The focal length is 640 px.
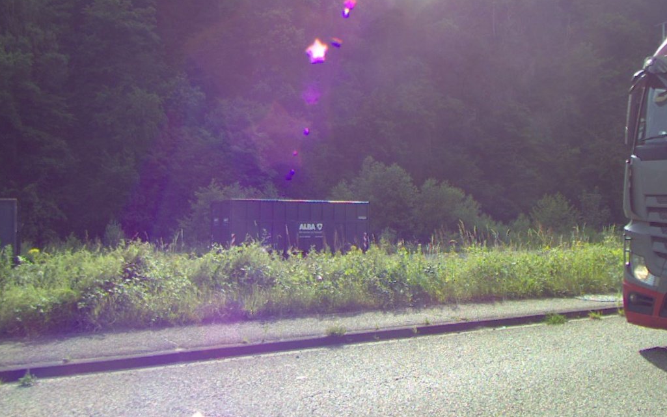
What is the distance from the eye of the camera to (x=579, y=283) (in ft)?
38.9

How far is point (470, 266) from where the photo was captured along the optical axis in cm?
1127

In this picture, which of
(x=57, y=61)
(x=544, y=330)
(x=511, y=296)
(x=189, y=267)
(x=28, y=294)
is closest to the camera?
(x=28, y=294)

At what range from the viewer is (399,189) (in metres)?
46.5

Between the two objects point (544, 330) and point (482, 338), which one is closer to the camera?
point (482, 338)

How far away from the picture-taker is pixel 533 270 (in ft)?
37.8

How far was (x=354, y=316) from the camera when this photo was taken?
25.9ft

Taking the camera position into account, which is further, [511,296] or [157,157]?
[157,157]

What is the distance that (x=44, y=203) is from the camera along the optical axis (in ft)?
221

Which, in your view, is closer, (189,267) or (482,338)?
(482,338)

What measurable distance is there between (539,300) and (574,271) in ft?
10.4

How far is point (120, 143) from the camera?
74.1 meters

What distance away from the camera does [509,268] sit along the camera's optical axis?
453 inches

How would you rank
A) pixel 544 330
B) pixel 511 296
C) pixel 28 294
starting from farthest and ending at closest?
pixel 511 296
pixel 544 330
pixel 28 294

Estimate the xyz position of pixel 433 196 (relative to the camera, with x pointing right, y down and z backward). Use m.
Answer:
(7.15, -0.85, -47.64)

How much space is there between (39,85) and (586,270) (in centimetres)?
7489

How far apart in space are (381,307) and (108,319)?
3553 millimetres

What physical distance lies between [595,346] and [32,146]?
73378 millimetres

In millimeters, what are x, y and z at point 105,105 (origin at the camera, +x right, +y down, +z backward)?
(-28366, -12199, -77321)

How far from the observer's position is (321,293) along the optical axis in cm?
888

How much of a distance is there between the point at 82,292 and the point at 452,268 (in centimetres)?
627

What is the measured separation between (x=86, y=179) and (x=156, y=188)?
1005 centimetres

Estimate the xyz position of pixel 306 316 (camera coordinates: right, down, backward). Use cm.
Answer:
(-34, 125, -768)
